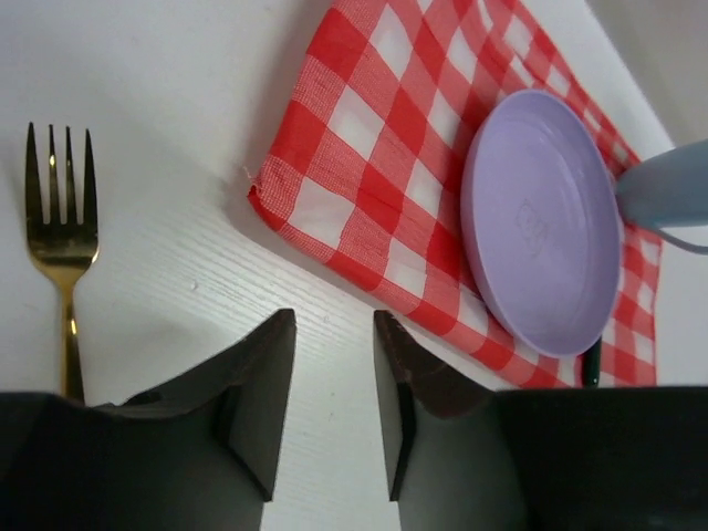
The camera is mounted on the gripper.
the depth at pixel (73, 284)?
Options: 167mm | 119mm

167mm

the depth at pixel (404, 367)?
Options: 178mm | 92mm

92mm

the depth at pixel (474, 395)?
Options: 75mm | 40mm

75mm

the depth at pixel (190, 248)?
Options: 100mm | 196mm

196mm

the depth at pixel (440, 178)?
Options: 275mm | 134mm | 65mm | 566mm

275mm

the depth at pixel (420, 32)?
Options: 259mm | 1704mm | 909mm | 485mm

259mm

